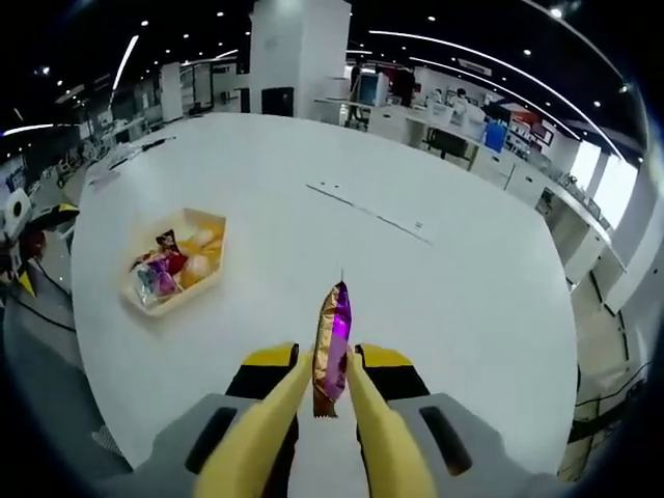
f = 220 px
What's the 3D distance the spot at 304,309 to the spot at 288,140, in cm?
69.6
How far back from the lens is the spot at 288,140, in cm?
74.5
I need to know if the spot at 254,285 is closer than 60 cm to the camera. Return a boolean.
true
